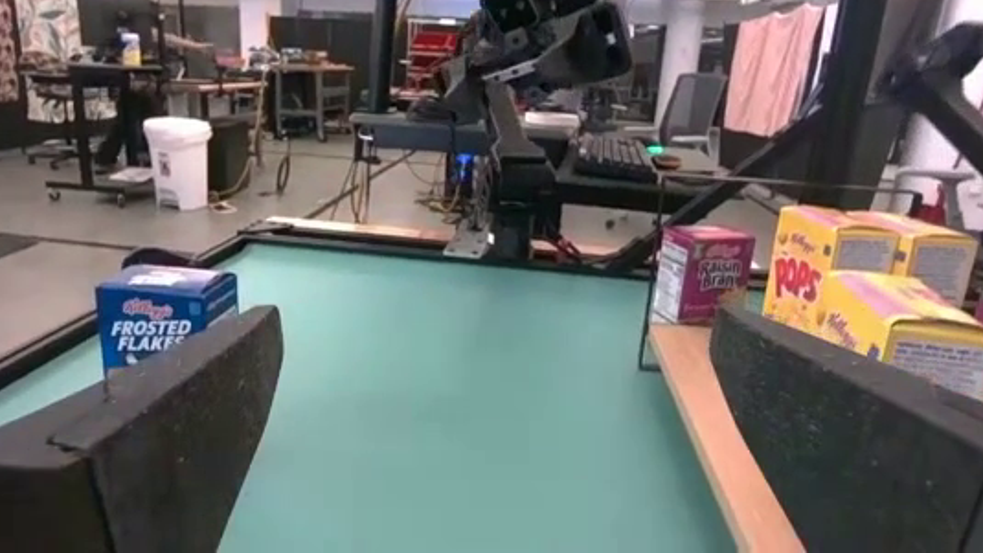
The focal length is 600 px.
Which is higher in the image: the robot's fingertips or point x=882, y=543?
The robot's fingertips
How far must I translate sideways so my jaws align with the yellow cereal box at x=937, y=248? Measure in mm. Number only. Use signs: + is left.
-319
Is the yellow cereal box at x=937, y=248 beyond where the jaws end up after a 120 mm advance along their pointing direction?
Yep
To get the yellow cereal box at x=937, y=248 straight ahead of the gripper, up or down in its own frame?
down
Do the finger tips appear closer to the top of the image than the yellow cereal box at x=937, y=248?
Nope
